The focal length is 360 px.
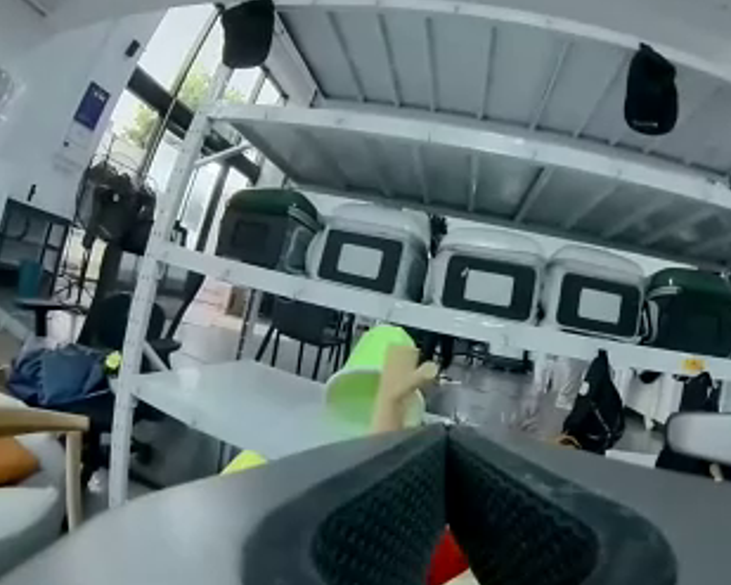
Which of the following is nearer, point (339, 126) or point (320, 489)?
point (320, 489)

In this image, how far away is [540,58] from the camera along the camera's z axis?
869 millimetres

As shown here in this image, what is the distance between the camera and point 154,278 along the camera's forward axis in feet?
3.121

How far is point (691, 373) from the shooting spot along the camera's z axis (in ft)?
1.888

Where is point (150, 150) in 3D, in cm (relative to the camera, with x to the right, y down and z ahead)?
(-302.4, -185.2, 448.8)

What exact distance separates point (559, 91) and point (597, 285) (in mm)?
707

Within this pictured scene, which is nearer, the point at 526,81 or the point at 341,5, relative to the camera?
the point at 341,5

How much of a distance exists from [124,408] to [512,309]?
3.550 feet

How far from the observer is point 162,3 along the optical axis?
80.06 inches

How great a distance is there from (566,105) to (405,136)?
740mm

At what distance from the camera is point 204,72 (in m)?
4.718

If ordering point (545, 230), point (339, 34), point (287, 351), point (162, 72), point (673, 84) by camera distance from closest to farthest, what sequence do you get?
point (673, 84) < point (339, 34) < point (545, 230) < point (287, 351) < point (162, 72)

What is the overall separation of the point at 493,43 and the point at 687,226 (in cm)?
85.2

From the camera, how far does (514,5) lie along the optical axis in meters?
1.317

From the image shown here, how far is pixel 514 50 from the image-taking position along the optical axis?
88.5 cm

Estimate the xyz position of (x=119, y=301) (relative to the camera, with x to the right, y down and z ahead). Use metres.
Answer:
(-1.121, 0.062, 1.536)

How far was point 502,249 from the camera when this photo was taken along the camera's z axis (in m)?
0.857

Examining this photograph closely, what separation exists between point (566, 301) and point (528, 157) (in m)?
0.383

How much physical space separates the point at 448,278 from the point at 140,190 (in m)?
4.798

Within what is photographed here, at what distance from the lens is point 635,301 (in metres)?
0.783

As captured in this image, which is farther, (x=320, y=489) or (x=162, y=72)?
(x=162, y=72)

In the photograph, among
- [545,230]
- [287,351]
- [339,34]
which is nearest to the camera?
[339,34]

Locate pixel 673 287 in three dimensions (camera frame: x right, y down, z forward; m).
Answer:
(0.798, 0.006, 0.727)
